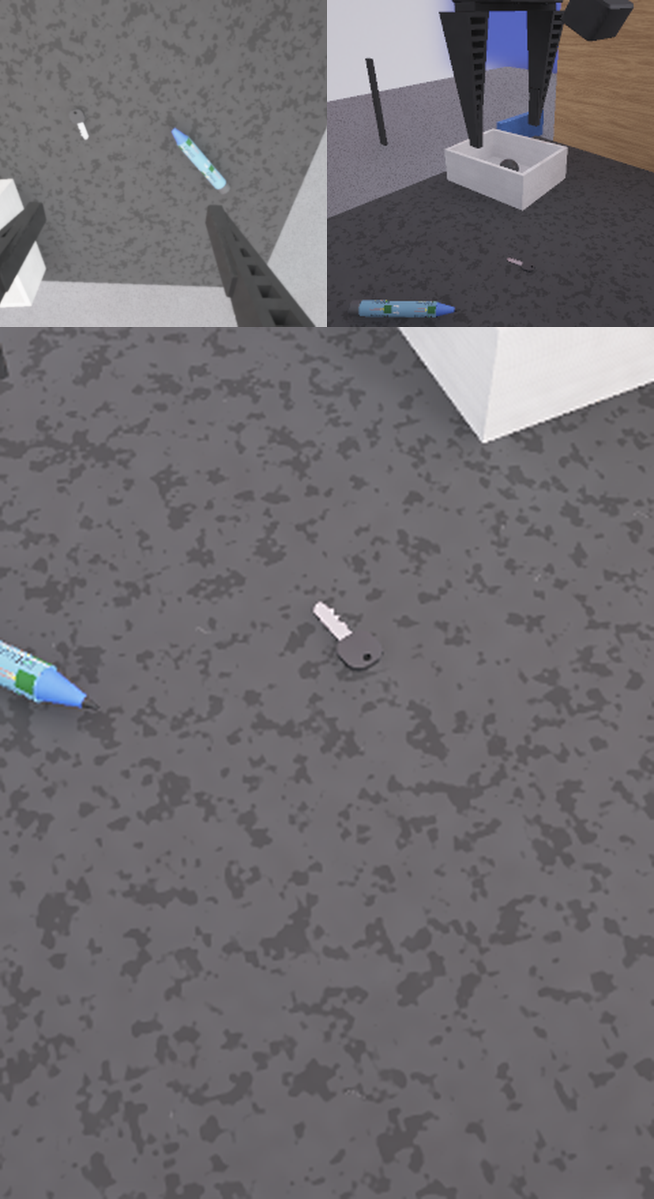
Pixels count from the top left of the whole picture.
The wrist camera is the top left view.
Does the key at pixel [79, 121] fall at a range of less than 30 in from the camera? Yes.
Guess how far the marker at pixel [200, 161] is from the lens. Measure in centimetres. 34.9 cm.
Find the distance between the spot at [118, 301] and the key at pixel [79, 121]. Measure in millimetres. 1808 mm.
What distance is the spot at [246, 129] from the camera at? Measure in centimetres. 35.0 cm.
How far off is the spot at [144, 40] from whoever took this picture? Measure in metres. 0.288 m.
